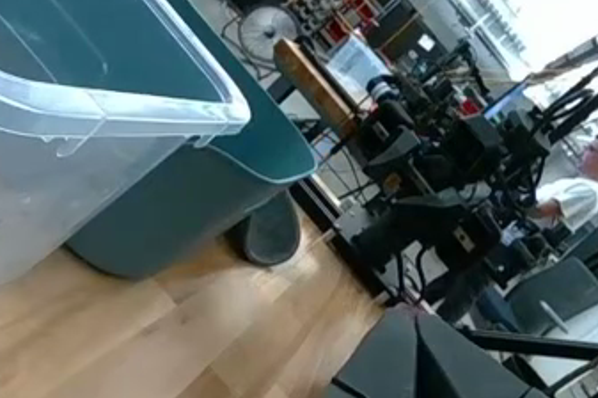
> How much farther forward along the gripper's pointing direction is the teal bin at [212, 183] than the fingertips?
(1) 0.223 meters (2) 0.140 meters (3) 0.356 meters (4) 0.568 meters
1
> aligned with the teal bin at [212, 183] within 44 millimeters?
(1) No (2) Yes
1
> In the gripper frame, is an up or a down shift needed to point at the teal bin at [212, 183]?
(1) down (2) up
1
